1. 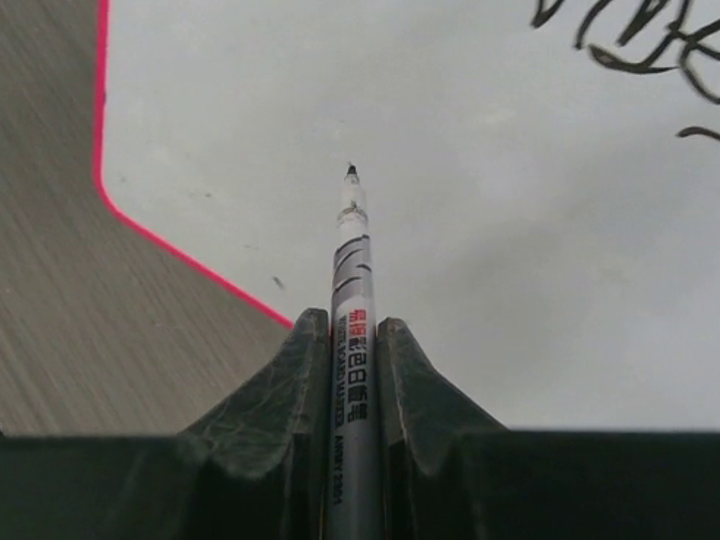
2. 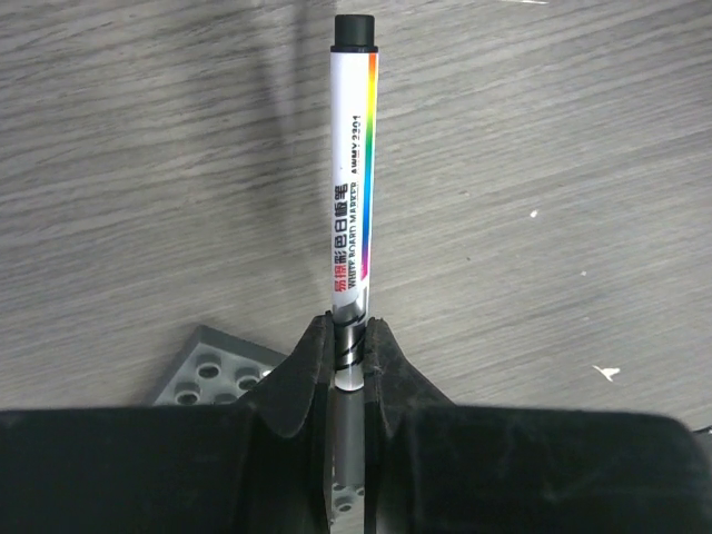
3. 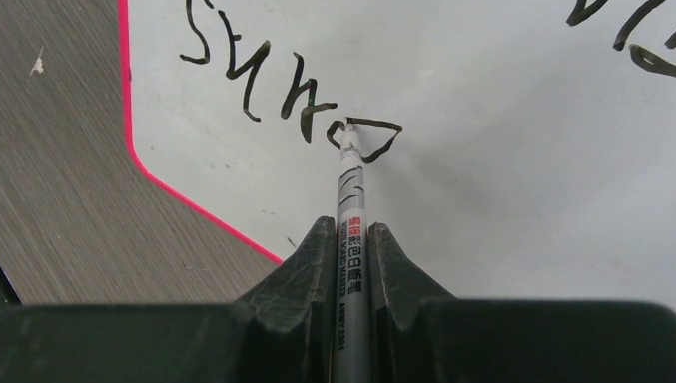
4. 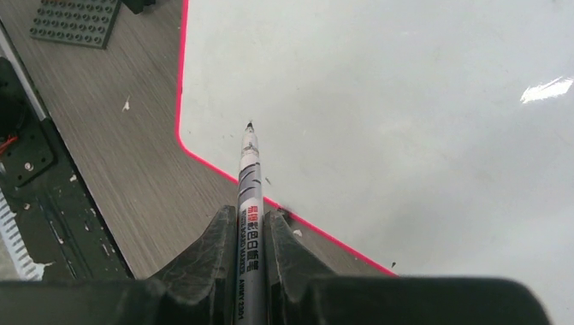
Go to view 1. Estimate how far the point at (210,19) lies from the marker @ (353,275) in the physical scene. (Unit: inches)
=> ~7.0 in
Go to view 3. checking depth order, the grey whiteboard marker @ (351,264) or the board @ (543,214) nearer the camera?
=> the grey whiteboard marker
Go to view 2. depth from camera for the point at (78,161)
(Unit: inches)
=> ~5.1 in
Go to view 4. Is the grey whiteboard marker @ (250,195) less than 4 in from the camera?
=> no
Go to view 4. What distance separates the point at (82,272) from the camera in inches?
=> ~17.0 in
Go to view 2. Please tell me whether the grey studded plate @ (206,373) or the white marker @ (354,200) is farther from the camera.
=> the grey studded plate
